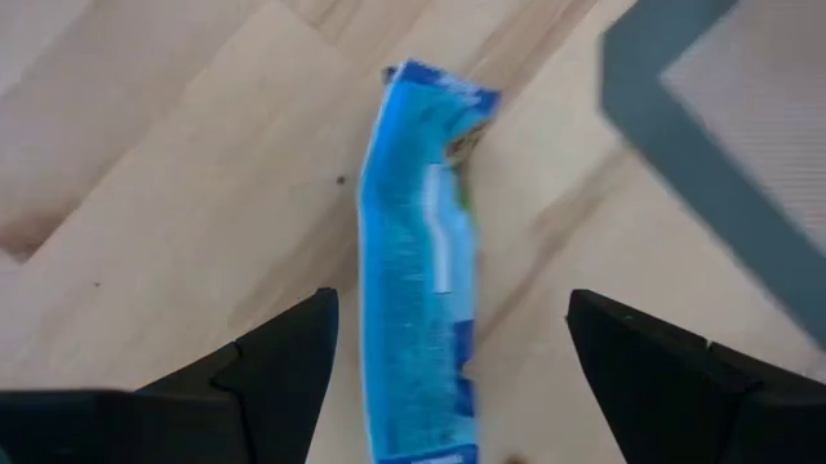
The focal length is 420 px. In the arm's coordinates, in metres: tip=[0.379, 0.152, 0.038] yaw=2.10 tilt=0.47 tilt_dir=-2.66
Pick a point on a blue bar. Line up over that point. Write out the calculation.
Blue bar: at (420, 258)
Spot straight below the gripper: (447, 301)
Gap right in the picture ≈ -0.009 m
Gap up in the picture ≈ 0.013 m
Picture right, in the arm's axes = (cos(yaw), sin(yaw)) = (cos(2.10), sin(2.10)) = (-0.505, 0.863)
Picture up, in the arm's axes = (-sin(yaw), cos(yaw)) = (-0.863, -0.505)
Move = gap right × picture right + gap up × picture up = -0.009 × (-0.505, 0.863) + 0.013 × (-0.863, -0.505) = (-0.007, -0.014) m
New position = tip + move = (0.379, 0.152) + (-0.007, -0.014) = (0.372, 0.138) m
Distance to move = √((-0.007)² + (-0.014)²) = 0.016 m
Lined up already (within 0.02 m)? 0.016 < 0.02, so yes
